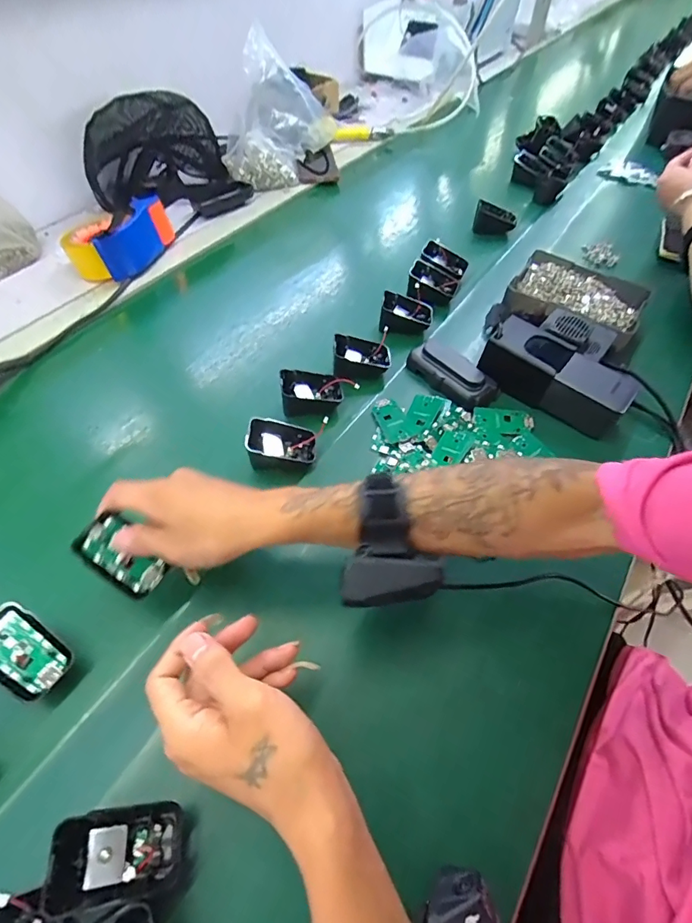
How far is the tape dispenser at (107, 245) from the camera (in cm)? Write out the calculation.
Edges: (73, 267), (171, 221)
Real size: about 16.0 cm
Size in pixels = sqrt((171 - 73)^2 + (267 - 221)^2) = 108 px
Focal length: about 460 px
Depth = focal length * real size / size in pixels = 460 * 16.0 / 108 = 68.1 cm
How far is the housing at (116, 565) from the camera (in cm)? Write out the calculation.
Edges: (88, 524), (154, 590)
Real size: about 7.3 cm
Size in pixels = sqrt((154 - 88)^2 + (590 - 524)^2) = 93 px
Depth = focal length * real size / size in pixels = 460 * 7.3 / 93 = 36.1 cm
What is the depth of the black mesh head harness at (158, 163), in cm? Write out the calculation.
Edges: (90, 188), (252, 188)
Real size: about 27.6 cm
Size in pixels = 252 - 90 = 162 px
Depth = focal length * real size / size in pixels = 460 * 27.6 / 162 = 78.4 cm
